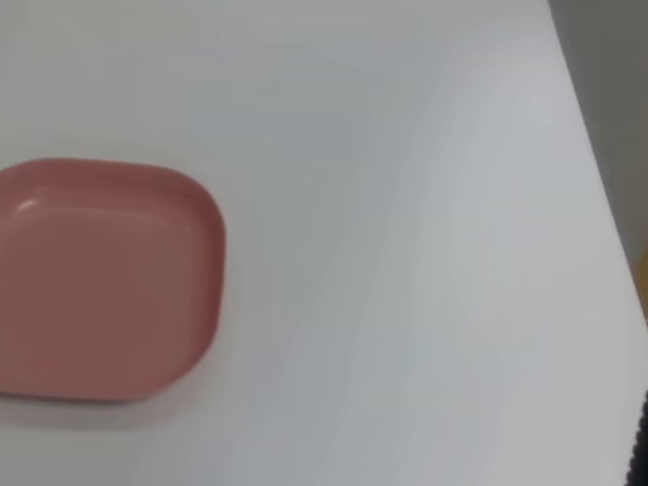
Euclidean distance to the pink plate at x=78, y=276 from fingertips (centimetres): 32.7
